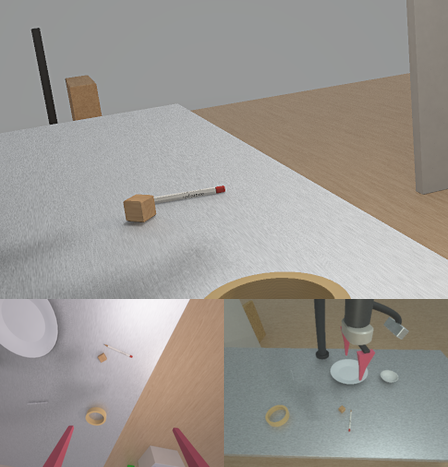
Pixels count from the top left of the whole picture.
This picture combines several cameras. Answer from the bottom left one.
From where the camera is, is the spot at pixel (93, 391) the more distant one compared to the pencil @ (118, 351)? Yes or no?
yes
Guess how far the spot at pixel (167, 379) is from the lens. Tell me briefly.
The spot at pixel (167, 379) sits 119.5 centimetres from the camera.
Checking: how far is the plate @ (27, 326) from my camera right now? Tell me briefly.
Measured from the camera, the plate @ (27, 326) is 33.6 centimetres away.
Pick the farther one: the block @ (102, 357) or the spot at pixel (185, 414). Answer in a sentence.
Seen from the camera, of the block @ (102, 357) and the spot at pixel (185, 414) the further one is the spot at pixel (185, 414).
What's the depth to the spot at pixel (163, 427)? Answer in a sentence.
The z-distance from the camera to the spot at pixel (163, 427) is 157.7 centimetres.
